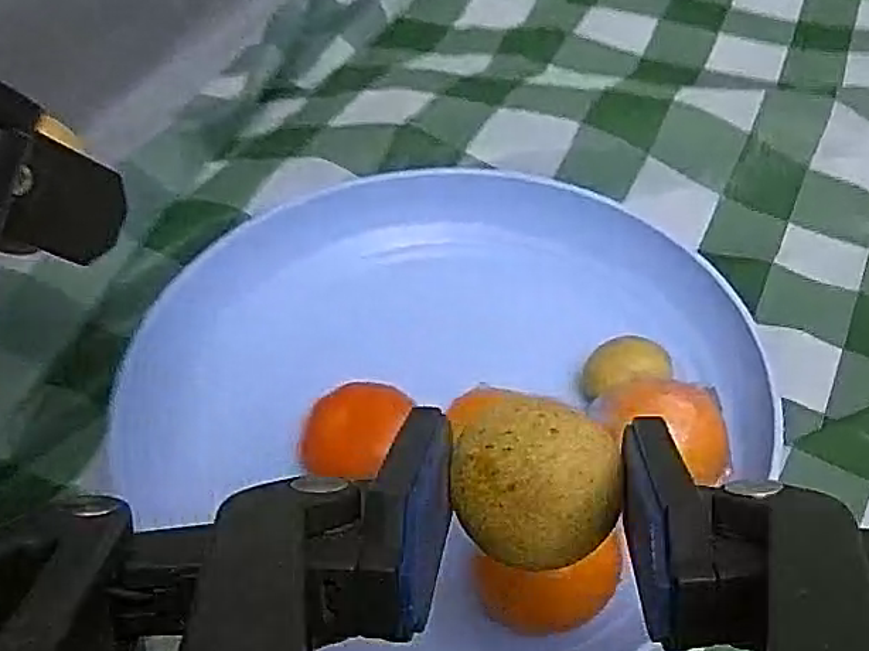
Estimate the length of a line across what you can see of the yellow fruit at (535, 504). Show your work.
Actual span ≈ 2.3 cm
Opposite edges: (535, 398), (535, 569)
Span in pixels = 569 - 398 = 171 px
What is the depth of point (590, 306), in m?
0.35
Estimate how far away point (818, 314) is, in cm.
36.1
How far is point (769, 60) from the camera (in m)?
0.47
